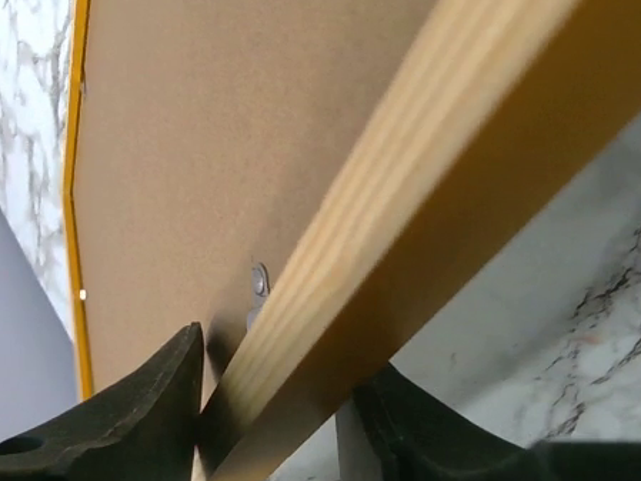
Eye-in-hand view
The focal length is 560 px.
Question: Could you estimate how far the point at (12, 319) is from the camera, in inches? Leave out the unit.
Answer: 25.8

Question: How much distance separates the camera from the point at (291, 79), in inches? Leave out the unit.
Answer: 4.9

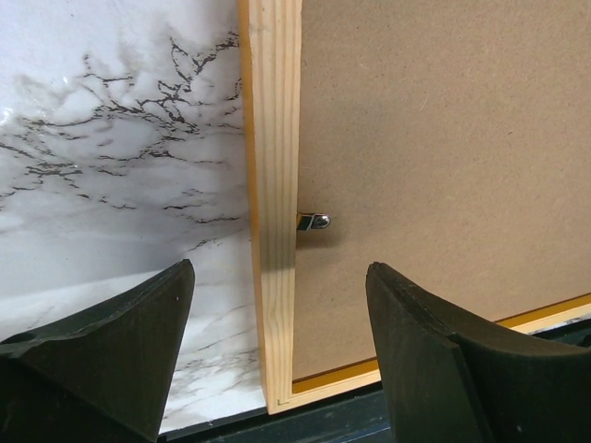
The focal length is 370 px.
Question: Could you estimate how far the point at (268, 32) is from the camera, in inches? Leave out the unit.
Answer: 4.2

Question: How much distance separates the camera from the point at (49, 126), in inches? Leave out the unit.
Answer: 4.4

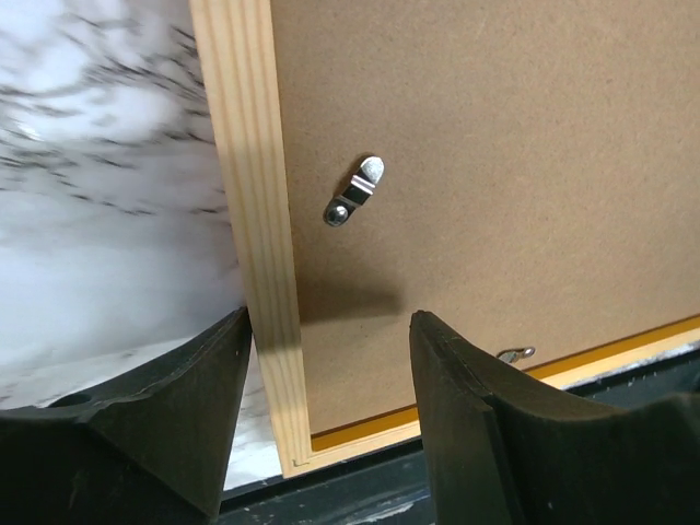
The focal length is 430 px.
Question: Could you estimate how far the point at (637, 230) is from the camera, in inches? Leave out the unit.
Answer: 7.4

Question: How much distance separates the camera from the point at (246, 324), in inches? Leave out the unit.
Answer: 5.4

